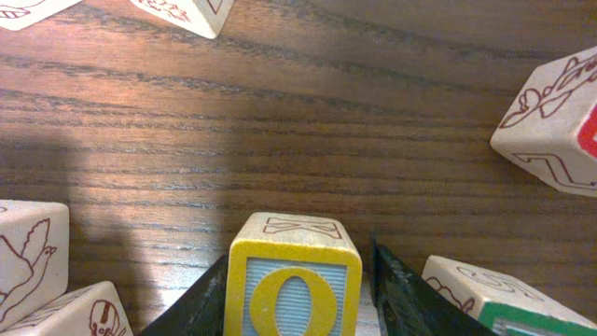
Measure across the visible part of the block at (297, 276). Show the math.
True size ≈ 3.1 cm
Edge pixels: (229, 273), (360, 280)
Size in pixels = √((360 − 229)² + (280 − 273)²) = 131 px
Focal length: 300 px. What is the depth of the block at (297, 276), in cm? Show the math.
Distance = focal length × true size / size in pixels = 300 × 3.1 / 131 = 7.1 cm
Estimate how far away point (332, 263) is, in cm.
7.2
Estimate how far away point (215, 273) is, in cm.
8.1
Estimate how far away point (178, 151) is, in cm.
9.6
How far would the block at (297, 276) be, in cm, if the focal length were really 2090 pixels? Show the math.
Distance = focal length × true size / size in pixels = 2090 × 3.1 / 131 = 49.5 cm
